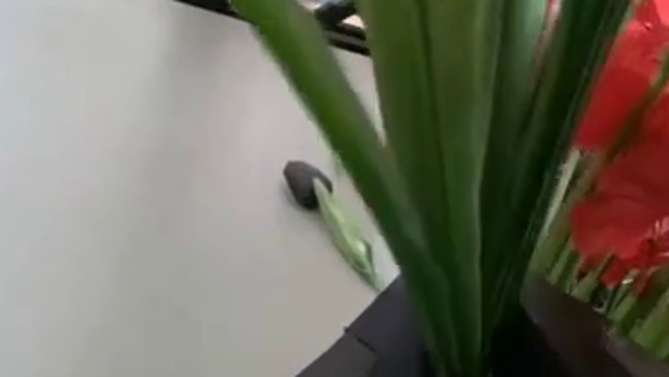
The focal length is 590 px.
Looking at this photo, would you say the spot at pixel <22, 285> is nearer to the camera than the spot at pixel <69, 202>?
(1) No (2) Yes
2
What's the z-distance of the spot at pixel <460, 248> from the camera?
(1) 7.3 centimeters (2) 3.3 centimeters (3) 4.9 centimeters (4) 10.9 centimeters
1
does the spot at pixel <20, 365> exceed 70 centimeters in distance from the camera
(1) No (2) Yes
1
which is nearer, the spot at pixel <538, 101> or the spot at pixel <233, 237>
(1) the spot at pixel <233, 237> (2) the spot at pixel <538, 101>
2
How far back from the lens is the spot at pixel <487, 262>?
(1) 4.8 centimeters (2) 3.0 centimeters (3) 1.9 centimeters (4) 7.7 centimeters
4
